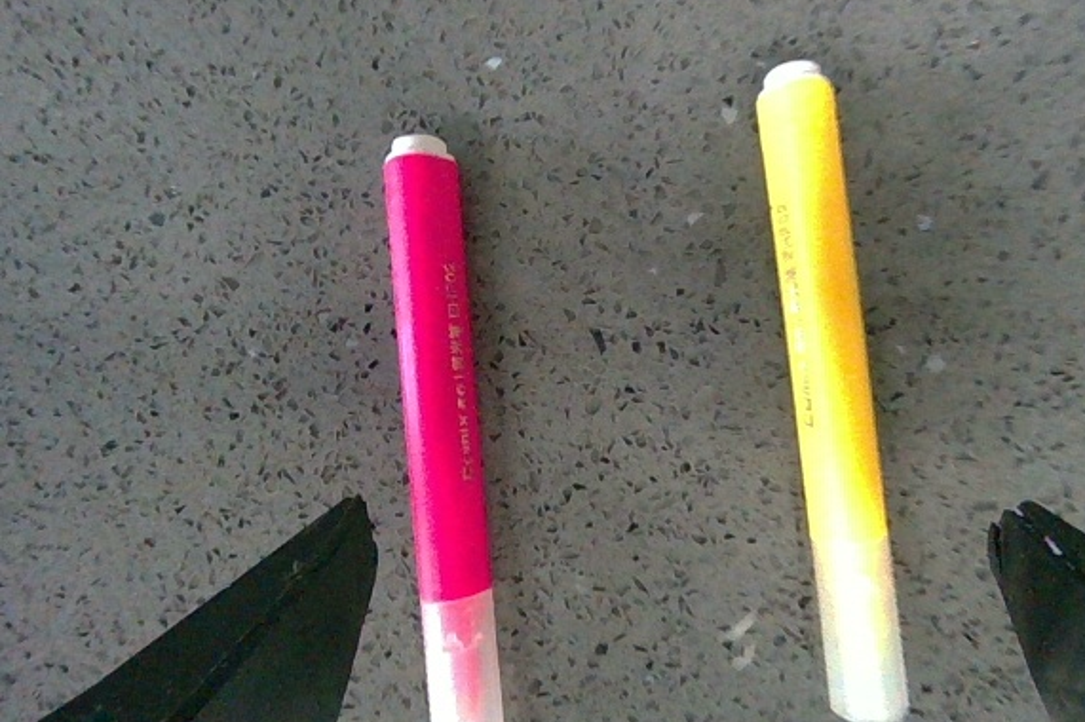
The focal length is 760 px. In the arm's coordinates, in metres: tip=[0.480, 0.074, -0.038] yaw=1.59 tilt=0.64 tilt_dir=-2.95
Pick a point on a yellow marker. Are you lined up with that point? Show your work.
Yellow marker: pixel (795, 107)
Spot straight below the gripper: (681, 492)
Error right in the picture ~ 0.022 m
Error up in the picture ~ 0.076 m
Picture right, in the arm's axes = (cos(yaw), sin(yaw)) = (cos(1.59), sin(1.59)) = (-0.019, 1.000)
Picture up, in the arm's axes = (-sin(yaw), cos(yaw)) = (-1.000, -0.019)
Move = error right * picture right + error up * picture up = 0.022 * (-0.019, 1.000) + 0.076 * (-1.000, -0.019) = (-0.076, 0.021) m
Goal = tip + move = (0.480, 0.074) + (-0.076, 0.021) = (0.404, 0.095) m
Distance to move = sqrt((-0.076)**2 + 0.021**2) = 0.079 m
Lined up (within 0.02 m)? 0.079 >= 0.02, so no
